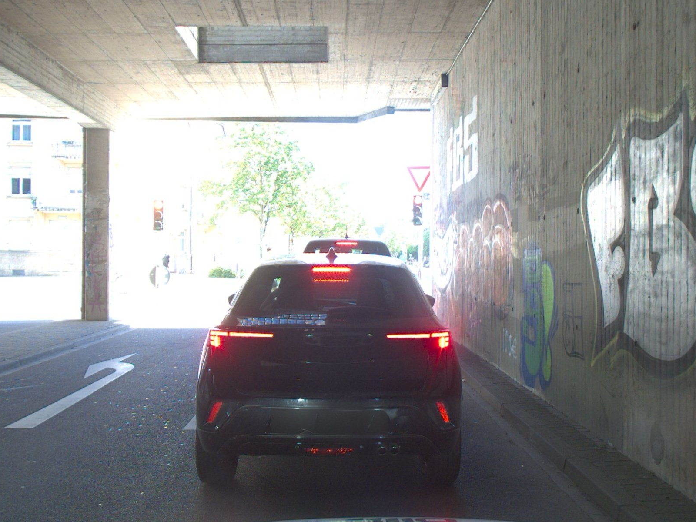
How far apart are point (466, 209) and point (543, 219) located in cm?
430

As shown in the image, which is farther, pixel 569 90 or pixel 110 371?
pixel 110 371

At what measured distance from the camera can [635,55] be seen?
5.20 m

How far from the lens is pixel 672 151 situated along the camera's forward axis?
460cm

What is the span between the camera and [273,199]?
2322 inches

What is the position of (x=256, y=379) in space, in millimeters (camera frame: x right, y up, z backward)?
(-560, -690, -4326)

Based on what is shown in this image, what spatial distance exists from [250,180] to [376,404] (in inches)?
2252

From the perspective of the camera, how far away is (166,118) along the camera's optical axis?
17.4m

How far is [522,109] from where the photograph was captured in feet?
27.0

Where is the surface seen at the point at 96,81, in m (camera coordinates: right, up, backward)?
(-4.88, 3.33, -13.75)

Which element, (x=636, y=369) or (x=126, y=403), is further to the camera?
(x=126, y=403)

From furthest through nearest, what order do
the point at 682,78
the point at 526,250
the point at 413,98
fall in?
the point at 413,98 → the point at 526,250 → the point at 682,78

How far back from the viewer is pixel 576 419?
6.33 metres

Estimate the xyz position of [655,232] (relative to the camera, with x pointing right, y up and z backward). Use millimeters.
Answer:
(2143, 186, -4838)

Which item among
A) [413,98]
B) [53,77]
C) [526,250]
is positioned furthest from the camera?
[413,98]

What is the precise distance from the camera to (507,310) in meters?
9.03

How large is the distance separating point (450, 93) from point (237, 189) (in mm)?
41762

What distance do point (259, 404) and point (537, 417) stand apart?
3.14m

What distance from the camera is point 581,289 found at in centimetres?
630

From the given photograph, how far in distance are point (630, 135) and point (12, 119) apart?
53.2ft

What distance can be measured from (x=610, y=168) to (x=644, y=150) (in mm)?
591

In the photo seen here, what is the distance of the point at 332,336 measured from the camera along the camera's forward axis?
419cm

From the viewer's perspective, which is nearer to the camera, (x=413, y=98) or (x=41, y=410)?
(x=41, y=410)
